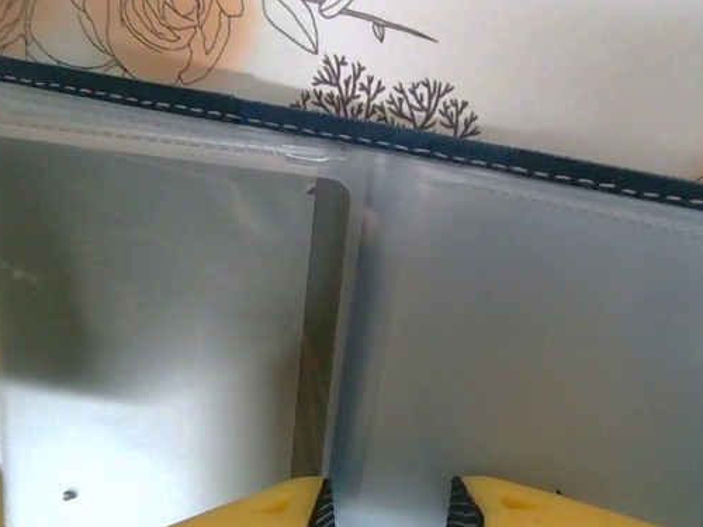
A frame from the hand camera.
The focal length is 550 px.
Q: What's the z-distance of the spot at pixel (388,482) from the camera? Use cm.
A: 9.2 centimeters.
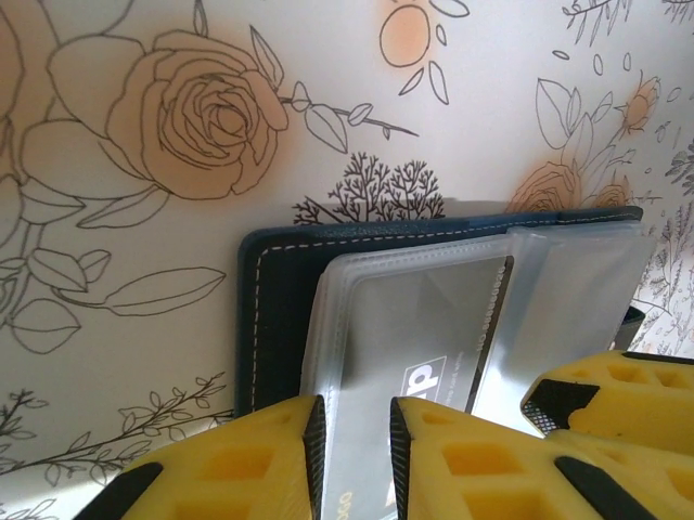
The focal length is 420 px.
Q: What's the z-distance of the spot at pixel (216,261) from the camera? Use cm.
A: 7.9 centimeters.
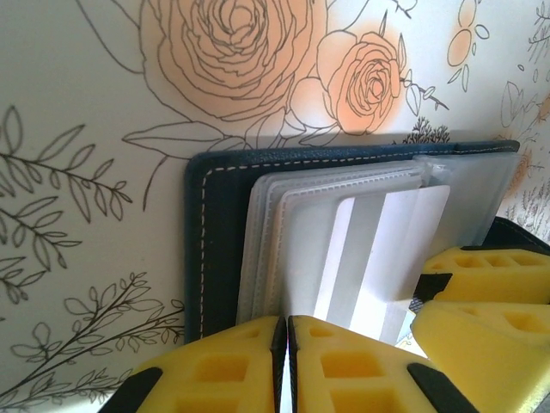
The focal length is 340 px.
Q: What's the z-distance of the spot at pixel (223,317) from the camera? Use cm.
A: 8.8 centimeters.
